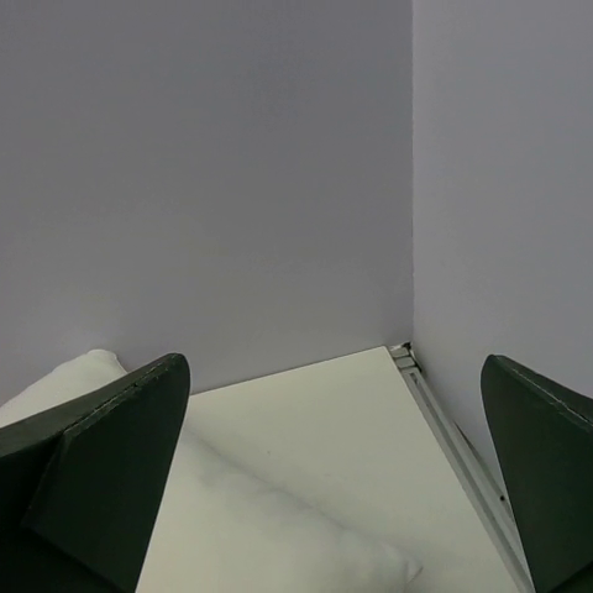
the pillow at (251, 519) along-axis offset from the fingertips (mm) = 60
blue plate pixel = no blue plate in this image
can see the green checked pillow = no
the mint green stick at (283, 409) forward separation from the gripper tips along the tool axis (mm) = no mint green stick visible
